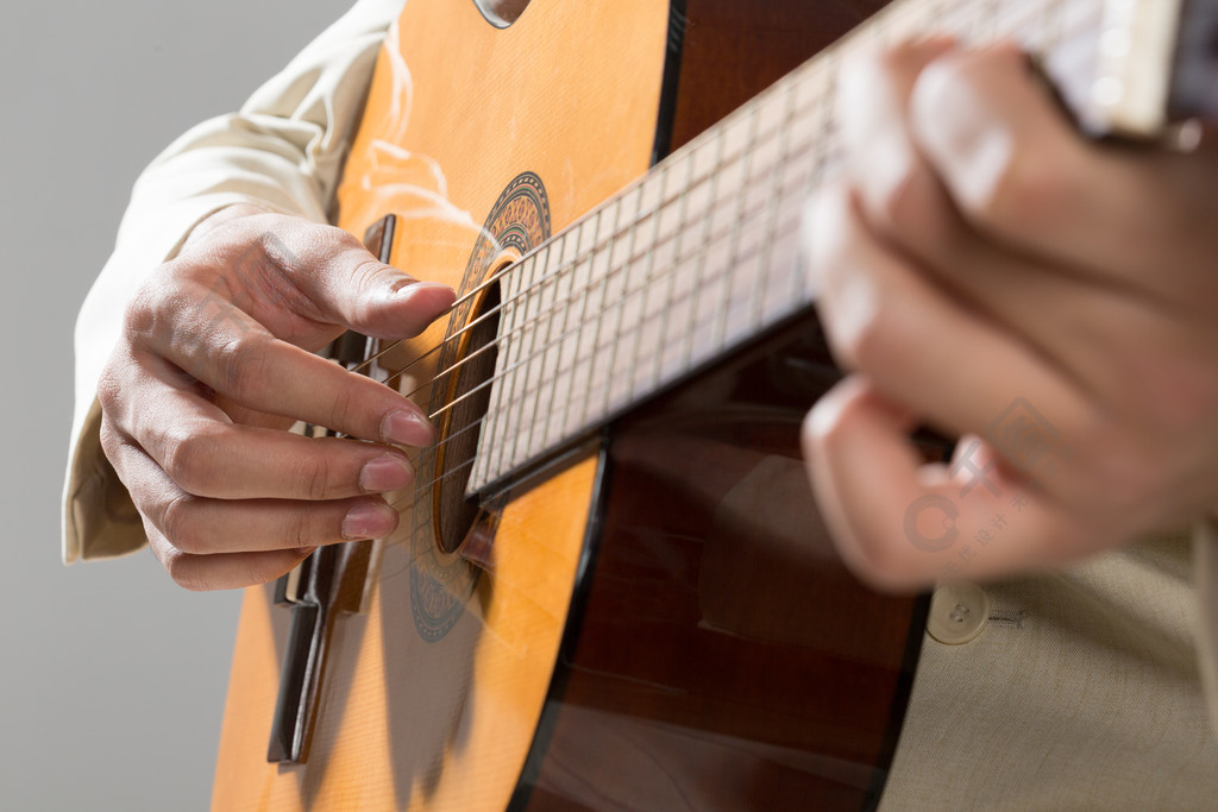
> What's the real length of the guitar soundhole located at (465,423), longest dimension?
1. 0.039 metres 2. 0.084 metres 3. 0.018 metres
2
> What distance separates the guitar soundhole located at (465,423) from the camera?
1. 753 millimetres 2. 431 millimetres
2
